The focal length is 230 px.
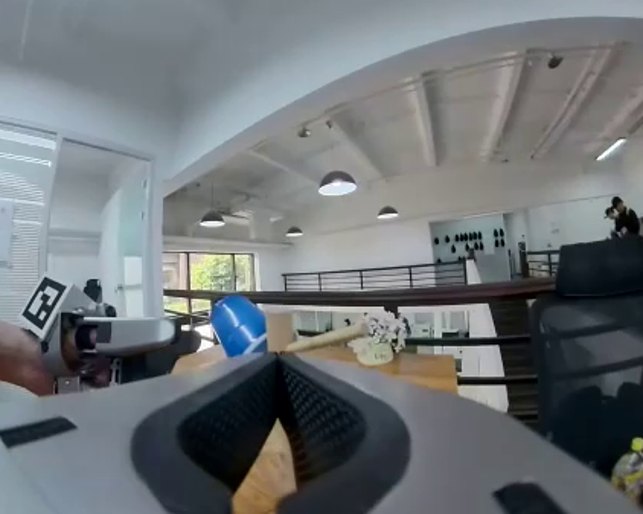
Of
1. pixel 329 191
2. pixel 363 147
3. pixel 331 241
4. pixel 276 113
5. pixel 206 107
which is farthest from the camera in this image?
pixel 331 241

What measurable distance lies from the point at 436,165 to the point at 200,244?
708.8 centimetres

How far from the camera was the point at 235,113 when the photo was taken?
154.3 cm

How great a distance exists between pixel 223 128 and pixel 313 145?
3.30 meters

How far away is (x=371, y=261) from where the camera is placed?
7.38 metres

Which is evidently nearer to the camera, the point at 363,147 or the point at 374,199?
the point at 363,147

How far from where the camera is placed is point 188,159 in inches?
73.80

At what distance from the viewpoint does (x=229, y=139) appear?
1.57 m

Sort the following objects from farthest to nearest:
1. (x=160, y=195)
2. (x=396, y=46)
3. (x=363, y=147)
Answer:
(x=363, y=147) > (x=160, y=195) > (x=396, y=46)

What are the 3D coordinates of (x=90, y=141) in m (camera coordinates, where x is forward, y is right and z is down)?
(1.338, -2.092, -1.061)

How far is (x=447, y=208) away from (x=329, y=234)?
3776mm

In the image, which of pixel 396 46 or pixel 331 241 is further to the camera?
pixel 331 241

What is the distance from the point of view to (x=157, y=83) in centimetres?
189.6

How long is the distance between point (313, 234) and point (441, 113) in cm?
537.8

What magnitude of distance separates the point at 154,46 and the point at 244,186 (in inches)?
179.48

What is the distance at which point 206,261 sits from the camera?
680.2cm

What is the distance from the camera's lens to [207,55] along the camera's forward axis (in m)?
1.80

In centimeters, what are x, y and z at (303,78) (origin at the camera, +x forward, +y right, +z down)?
(122.6, -7.7, -112.3)

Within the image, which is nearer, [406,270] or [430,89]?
[430,89]

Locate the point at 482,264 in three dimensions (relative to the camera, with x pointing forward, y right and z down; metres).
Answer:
(7.180, 5.394, 0.308)

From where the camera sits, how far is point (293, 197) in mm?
7501

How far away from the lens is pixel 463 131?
4541 mm

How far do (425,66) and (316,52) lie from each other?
0.69 metres
